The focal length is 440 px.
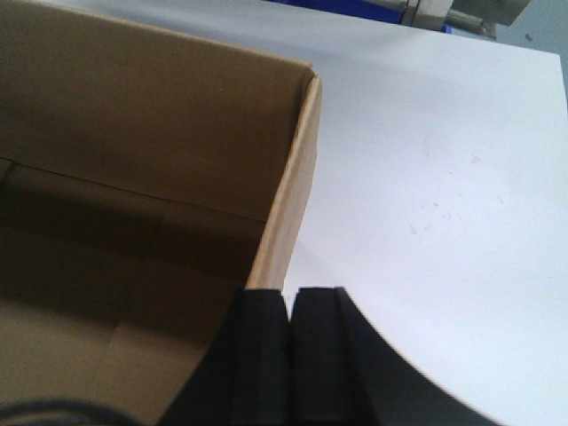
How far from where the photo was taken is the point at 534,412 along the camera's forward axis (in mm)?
439

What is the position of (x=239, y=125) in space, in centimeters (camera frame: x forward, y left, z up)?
(34.3, 3.4, 5.7)

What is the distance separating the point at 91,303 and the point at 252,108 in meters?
0.265

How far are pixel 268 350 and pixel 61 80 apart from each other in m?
0.336

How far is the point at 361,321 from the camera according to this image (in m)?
0.095

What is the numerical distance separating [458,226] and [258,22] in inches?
16.63

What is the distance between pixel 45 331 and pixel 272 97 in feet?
1.037

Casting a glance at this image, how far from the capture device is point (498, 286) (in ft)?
1.641

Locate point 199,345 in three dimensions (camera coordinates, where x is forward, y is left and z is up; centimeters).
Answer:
(42.7, 8.1, -14.3)

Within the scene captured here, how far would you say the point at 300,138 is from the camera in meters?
0.263

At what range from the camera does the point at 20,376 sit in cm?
40.2

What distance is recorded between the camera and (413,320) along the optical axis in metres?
0.474

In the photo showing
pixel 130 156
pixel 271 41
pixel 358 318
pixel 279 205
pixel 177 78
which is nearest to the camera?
pixel 358 318

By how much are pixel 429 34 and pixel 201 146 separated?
1.592ft

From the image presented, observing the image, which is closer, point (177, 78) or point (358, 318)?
point (358, 318)

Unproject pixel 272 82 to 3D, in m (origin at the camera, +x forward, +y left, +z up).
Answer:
(0.297, 0.007, 0.078)

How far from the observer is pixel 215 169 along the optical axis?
1.344 feet

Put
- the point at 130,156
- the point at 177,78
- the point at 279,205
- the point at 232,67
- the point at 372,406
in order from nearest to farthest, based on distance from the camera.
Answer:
the point at 372,406, the point at 279,205, the point at 232,67, the point at 177,78, the point at 130,156

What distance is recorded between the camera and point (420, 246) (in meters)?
0.517

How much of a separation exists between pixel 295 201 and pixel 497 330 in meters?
0.308

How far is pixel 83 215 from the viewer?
48.2 centimetres

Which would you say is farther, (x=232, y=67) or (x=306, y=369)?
(x=232, y=67)
